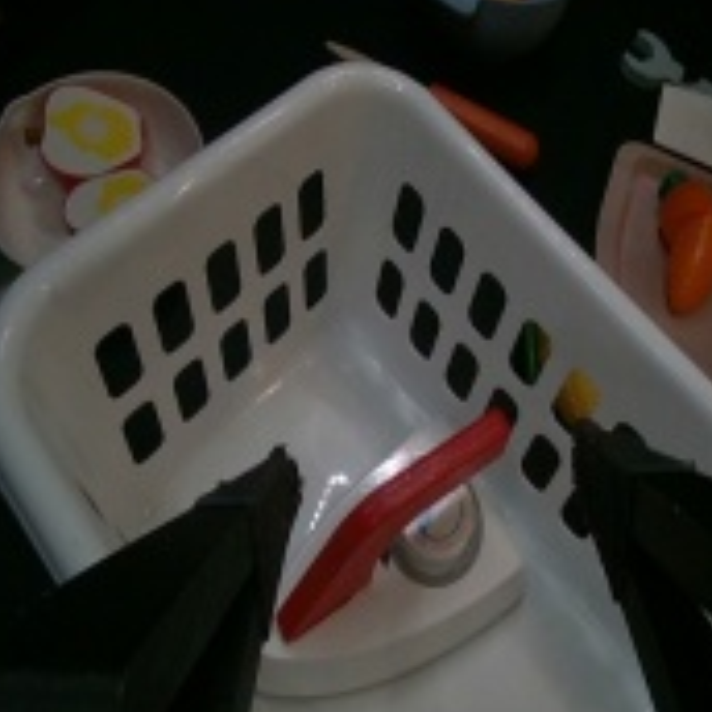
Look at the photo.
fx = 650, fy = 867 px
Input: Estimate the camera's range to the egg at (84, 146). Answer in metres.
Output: Along the camera's viewing axis, the egg at (84, 146) is 0.376 meters out.
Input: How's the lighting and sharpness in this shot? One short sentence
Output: The image is dim and a bit blurry.
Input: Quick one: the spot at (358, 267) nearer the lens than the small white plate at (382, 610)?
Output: Nope
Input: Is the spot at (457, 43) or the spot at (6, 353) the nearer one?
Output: Between the spot at (457, 43) and the spot at (6, 353), the one closer to the camera is the spot at (6, 353).
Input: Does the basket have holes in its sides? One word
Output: Yes
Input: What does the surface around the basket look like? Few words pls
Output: dark, nearly black surface
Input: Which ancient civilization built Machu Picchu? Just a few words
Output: the Inca
